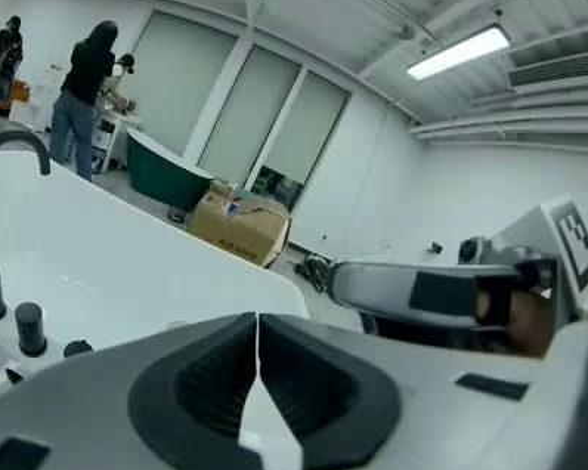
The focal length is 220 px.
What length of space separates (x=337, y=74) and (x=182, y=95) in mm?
2430

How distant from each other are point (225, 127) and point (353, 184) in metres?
2.21

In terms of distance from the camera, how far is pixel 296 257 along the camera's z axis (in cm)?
328.9

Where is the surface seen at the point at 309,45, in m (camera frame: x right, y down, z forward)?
(0.318, -2.639, 2.503)

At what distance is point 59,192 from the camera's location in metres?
0.68

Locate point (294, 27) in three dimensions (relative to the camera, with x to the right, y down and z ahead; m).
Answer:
(0.125, -2.868, 2.353)

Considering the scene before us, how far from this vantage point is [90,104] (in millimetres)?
1196

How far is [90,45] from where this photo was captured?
0.91 m

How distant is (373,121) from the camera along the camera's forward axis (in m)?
3.28

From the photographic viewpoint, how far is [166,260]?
0.86 m

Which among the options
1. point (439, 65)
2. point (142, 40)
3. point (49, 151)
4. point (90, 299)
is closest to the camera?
point (90, 299)

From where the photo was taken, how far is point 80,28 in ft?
5.59

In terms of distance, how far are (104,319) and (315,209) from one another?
10.342 ft

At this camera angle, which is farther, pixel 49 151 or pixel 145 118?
pixel 145 118

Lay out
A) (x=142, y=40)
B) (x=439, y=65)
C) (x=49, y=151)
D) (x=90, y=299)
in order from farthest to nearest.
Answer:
1. (x=142, y=40)
2. (x=439, y=65)
3. (x=49, y=151)
4. (x=90, y=299)

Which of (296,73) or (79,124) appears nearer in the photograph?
(79,124)

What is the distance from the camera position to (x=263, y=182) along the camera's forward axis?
10.826 ft

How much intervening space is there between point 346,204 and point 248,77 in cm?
252.3

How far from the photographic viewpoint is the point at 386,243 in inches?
144.40

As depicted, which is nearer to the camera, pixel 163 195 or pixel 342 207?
pixel 163 195

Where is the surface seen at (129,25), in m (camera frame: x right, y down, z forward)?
(-2.522, -3.313, 2.006)

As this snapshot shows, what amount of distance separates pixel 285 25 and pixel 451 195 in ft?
10.82

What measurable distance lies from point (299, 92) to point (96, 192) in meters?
3.13
